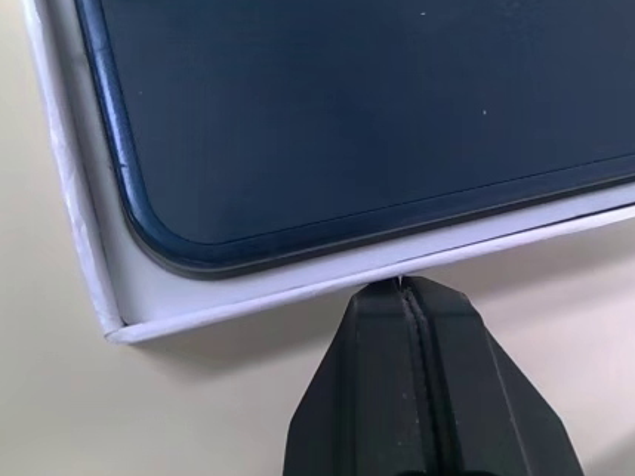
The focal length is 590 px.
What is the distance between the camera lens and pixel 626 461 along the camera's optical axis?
5.36 inches

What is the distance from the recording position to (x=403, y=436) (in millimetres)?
61

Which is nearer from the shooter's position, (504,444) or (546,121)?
(504,444)

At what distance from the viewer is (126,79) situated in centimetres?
9.2

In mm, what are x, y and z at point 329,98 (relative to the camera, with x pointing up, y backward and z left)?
(23, -99, -2)

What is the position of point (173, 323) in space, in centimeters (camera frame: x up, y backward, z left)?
(-1.3, -8.9, 2.2)

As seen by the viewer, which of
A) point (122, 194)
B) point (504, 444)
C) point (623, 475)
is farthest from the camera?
point (623, 475)

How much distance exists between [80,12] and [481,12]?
0.227 ft

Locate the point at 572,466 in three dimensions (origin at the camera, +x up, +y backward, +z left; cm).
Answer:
(-2.4, -6.0, -2.7)

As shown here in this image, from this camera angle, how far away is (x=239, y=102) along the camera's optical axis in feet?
0.313

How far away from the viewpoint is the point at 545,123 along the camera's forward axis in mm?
109

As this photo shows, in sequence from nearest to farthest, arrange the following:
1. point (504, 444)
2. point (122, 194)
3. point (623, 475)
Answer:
point (504, 444), point (122, 194), point (623, 475)

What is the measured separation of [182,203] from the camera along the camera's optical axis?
0.091 meters

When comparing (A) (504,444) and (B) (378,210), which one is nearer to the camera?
(A) (504,444)

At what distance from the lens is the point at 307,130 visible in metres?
0.097

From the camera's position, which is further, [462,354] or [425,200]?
[425,200]

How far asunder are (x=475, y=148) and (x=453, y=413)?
0.056 meters

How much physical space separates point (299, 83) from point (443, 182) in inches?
1.17

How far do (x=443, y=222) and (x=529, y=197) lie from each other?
1.8 centimetres

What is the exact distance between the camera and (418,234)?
10.3cm

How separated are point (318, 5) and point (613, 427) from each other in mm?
118

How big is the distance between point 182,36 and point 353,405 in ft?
0.213

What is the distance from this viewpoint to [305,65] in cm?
9.9
